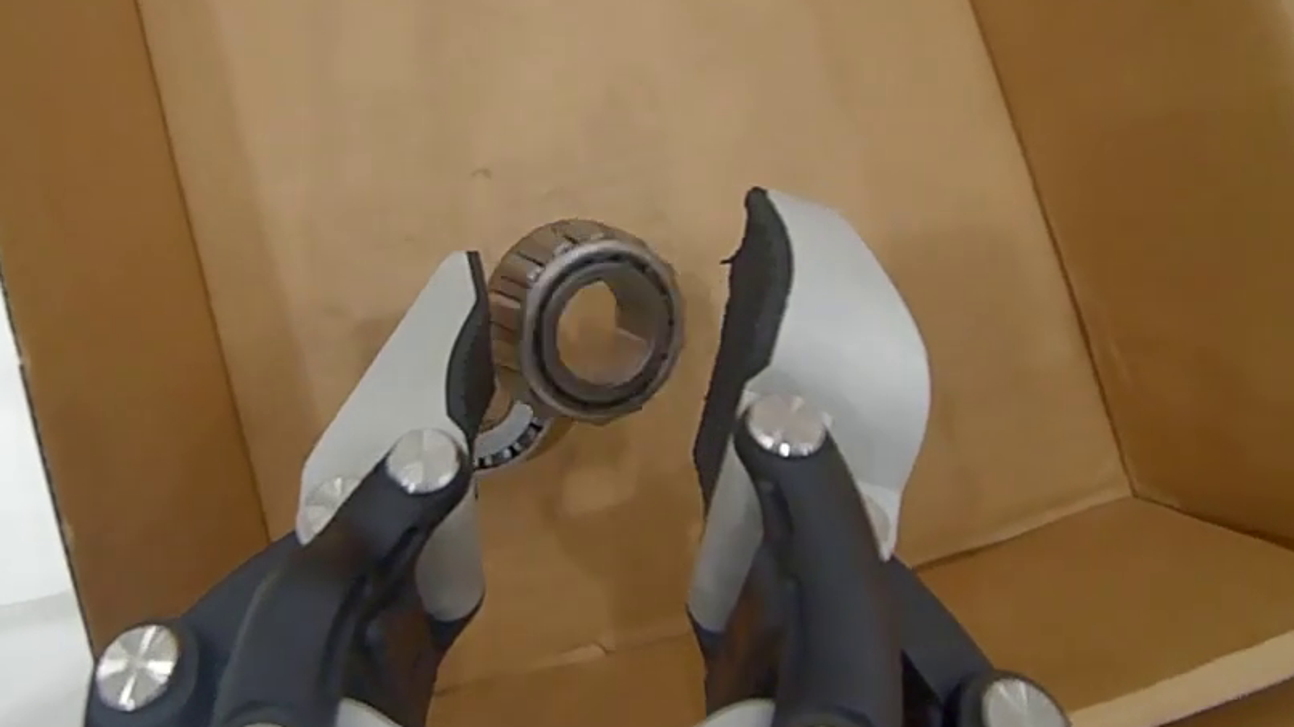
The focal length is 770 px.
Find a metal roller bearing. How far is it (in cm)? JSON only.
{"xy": [557, 374], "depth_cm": 12.9}
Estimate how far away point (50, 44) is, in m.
0.16
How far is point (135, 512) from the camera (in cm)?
14.1
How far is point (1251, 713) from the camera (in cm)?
11.3
